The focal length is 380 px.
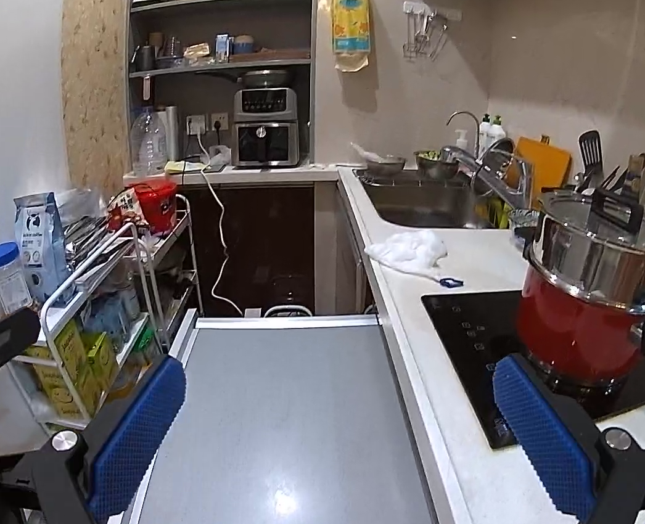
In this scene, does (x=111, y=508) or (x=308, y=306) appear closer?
(x=111, y=508)

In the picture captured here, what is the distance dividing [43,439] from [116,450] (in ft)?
3.304

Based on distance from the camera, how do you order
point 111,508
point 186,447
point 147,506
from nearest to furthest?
point 111,508, point 147,506, point 186,447

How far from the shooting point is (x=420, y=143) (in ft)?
4.819

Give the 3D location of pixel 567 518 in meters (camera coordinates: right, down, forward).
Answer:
(0.210, 0.227, 0.222)

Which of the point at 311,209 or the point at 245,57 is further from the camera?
the point at 311,209

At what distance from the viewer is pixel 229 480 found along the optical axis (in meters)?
0.409

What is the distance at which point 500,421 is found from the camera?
0.337m

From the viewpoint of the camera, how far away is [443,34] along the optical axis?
1.272m

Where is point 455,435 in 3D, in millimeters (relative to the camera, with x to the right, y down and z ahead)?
(130, 173, 333)

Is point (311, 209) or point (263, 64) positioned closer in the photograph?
point (263, 64)

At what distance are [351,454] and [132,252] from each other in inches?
34.97

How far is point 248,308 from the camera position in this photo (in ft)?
5.451

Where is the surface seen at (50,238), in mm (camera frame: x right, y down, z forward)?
(-572, -47, 646)

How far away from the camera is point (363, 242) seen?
0.782 metres

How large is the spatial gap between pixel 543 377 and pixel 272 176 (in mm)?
1244

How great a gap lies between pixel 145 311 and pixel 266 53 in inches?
42.55

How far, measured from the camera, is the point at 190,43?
4.693 feet

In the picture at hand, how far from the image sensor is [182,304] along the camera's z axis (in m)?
1.395

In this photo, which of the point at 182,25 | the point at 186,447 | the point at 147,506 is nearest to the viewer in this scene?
the point at 147,506

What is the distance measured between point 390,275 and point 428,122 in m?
1.032

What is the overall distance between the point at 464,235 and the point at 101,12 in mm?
1428

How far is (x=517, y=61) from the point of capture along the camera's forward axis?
3.658 feet
